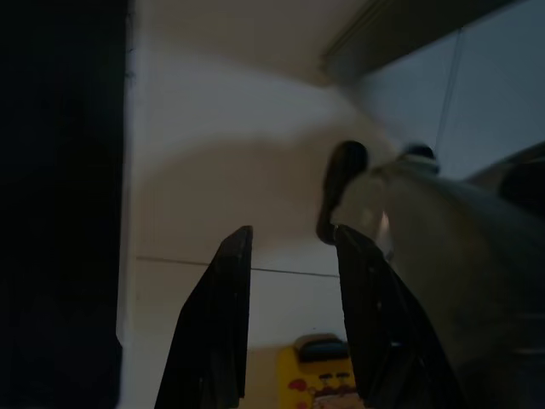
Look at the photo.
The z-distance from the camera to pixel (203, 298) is 77 millimeters.
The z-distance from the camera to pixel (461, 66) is 587 millimeters.
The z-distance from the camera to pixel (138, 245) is 587 millimeters.
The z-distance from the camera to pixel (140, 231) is 583 millimeters.
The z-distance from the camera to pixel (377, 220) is 263 millimeters.
